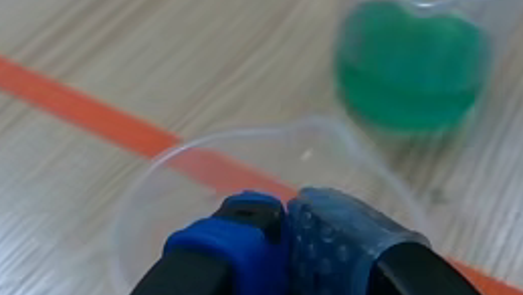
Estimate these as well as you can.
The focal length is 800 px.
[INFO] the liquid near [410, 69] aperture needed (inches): 2.8
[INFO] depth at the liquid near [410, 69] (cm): 35.6
